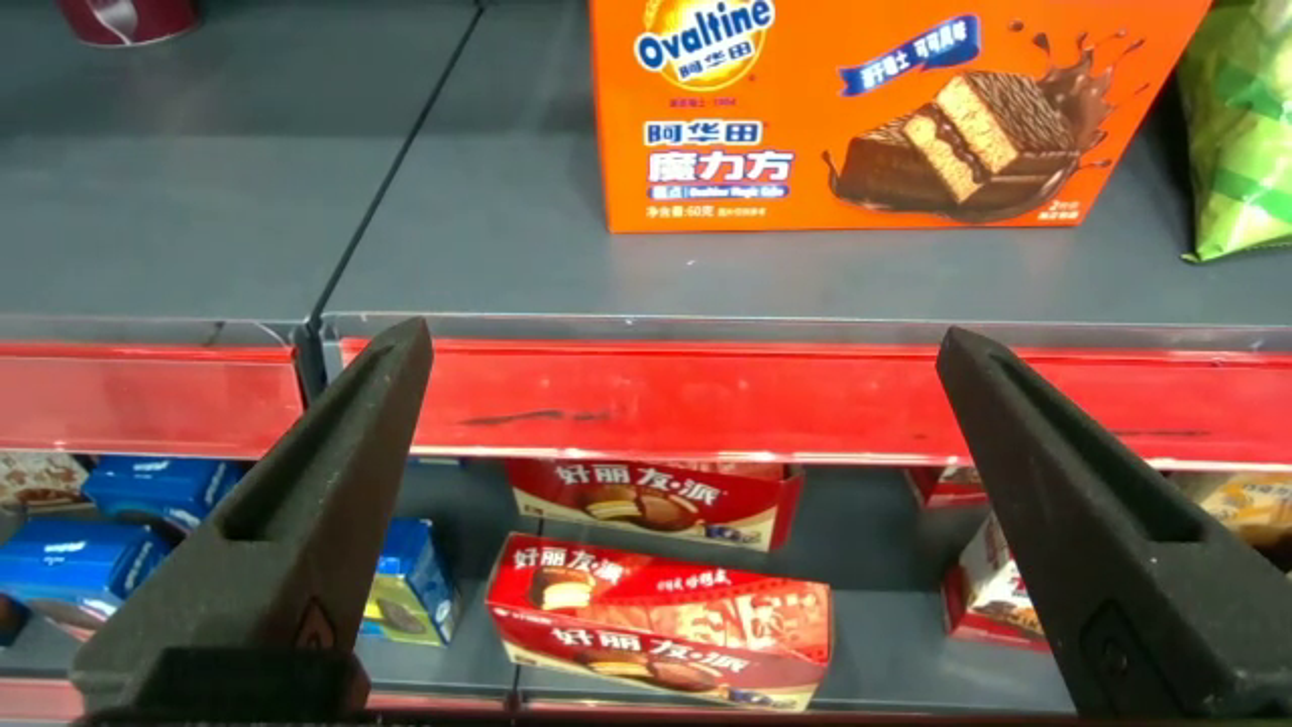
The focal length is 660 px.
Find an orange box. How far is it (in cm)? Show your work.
Pixel: (887, 112)
Endpoints: (598, 117), (1143, 117)
Size in pixels = 1143 − 598 = 545 px
Actual size ≈ 17.6 cm
Distance = focal length × actual size / size in pixels = 660 × 17.6 / 545 = 21.3 cm
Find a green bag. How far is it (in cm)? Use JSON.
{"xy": [1240, 122], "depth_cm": 22.9}
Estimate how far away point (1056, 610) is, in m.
0.09
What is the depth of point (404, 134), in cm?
30.5
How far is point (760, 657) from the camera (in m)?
0.46
